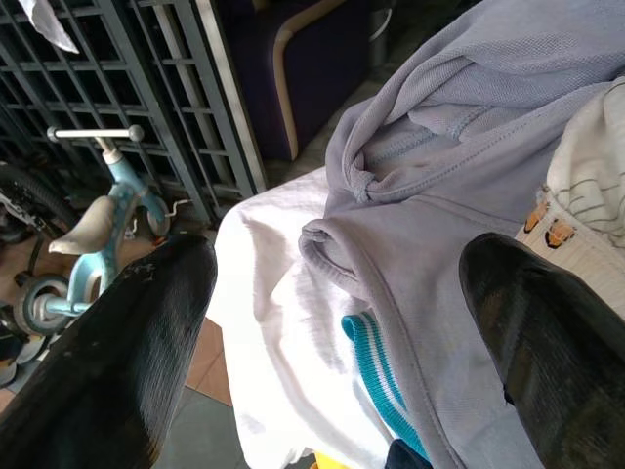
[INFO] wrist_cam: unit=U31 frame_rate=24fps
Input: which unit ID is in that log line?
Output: U31
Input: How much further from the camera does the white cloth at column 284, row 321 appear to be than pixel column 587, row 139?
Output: Around 10.0cm deeper.
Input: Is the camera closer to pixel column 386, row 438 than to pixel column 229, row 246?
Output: Yes
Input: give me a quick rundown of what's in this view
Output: A pile of clothes fills the middle and right, with a greyish-purple garment over a white one and a striped teal band showing. Two dark gripper fingers come in from the sides. Behind on the left there's a small kids' bike on a tiled floor next to a metal grille.
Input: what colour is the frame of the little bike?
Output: Light blue.
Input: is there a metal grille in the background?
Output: Yes, there's one at the upper left.
